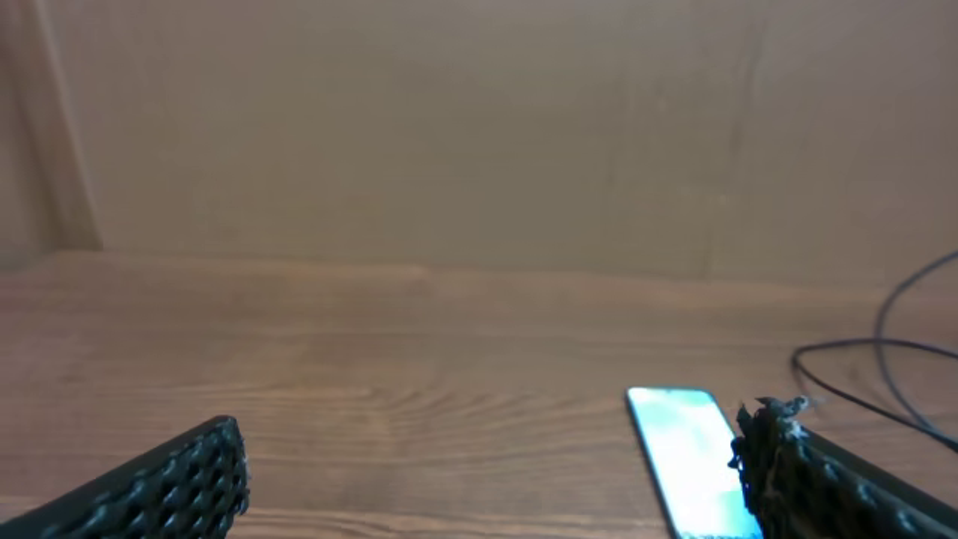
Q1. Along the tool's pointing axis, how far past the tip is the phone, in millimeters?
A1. 223 mm

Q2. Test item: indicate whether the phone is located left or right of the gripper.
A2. right

